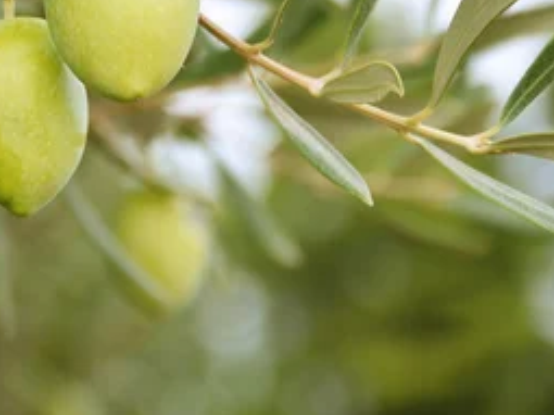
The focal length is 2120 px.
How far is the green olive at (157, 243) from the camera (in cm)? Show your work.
Edge pixels: (160, 191), (160, 311)
True size ≈ 2.9 cm
Size in pixels = 311 − 191 = 120 px
Depth = focal length × true size ÷ size in pixels = 2120 × 2.9 ÷ 120 = 51.2 cm
